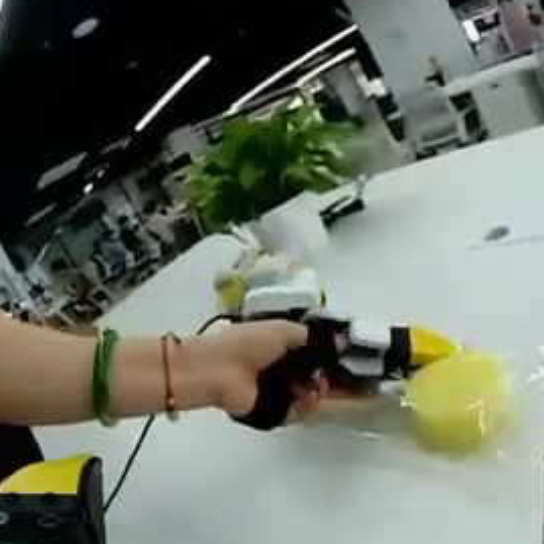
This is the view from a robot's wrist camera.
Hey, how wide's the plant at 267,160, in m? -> Approximately 0.17 metres
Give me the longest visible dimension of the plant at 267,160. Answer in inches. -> Approximately 14 inches
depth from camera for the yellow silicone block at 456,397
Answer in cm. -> Approximately 29 centimetres
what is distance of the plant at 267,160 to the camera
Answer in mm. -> Approximately 801 millimetres
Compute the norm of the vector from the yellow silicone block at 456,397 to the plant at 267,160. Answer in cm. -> Approximately 63 centimetres
